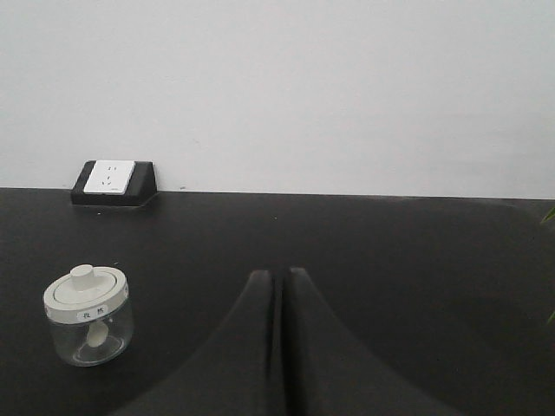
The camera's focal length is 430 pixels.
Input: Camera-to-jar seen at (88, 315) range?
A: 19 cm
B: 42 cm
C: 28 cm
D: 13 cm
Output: B
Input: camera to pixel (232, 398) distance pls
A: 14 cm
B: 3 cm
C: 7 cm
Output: C
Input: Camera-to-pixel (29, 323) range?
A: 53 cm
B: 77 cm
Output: A
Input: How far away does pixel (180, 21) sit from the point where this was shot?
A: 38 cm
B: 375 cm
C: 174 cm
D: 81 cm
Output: D
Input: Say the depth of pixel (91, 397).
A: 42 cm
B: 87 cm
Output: A
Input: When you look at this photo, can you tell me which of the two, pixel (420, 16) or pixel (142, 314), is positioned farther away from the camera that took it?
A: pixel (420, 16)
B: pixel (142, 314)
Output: A
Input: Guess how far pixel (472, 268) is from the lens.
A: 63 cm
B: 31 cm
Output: A
